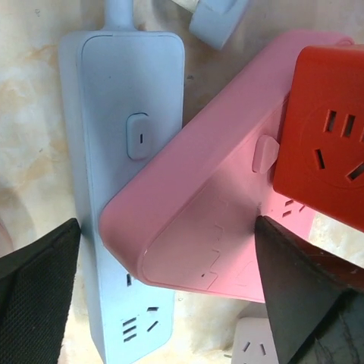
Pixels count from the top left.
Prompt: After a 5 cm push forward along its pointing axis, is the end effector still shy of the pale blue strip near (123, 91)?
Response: No.

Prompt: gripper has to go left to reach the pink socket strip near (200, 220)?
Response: No.

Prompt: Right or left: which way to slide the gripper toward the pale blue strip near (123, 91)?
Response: Left.

